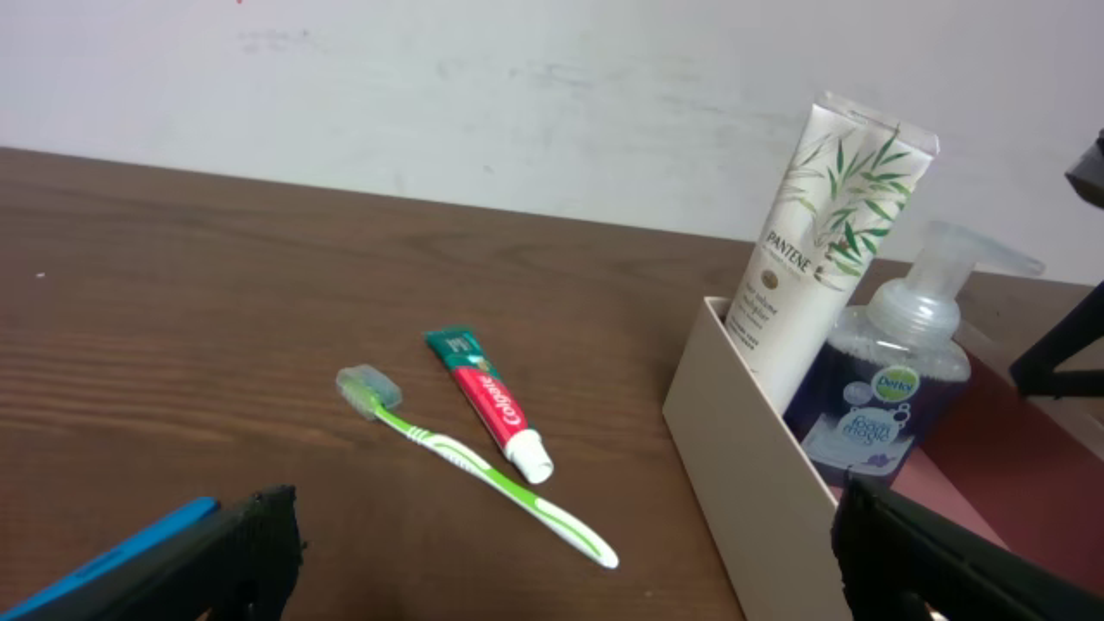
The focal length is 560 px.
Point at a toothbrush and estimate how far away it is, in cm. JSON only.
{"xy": [370, 390], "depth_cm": 32.6}
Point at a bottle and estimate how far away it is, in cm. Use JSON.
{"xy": [887, 376], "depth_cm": 30.3}
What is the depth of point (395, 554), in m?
0.259
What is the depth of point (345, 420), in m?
0.321
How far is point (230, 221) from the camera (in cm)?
48.6
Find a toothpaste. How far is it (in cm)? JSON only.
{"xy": [454, 344], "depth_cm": 37.6}
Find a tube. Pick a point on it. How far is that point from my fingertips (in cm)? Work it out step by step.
Where the fingertips would meet: pixel (550, 510), depth ≈ 9.5 cm
Tube: pixel (865, 154), depth ≈ 23.8 cm
Ahead = object depth - fingertip depth = 23.8 - 9.5 = 14.3 cm
Right of the fingertips ≈ 13.3 cm
Down from the fingertips ≈ -10.1 cm
Total distance = √(ahead² + right² + down²) = √(14.3² + 13.3² + (-10.1)²) = 22.0 cm
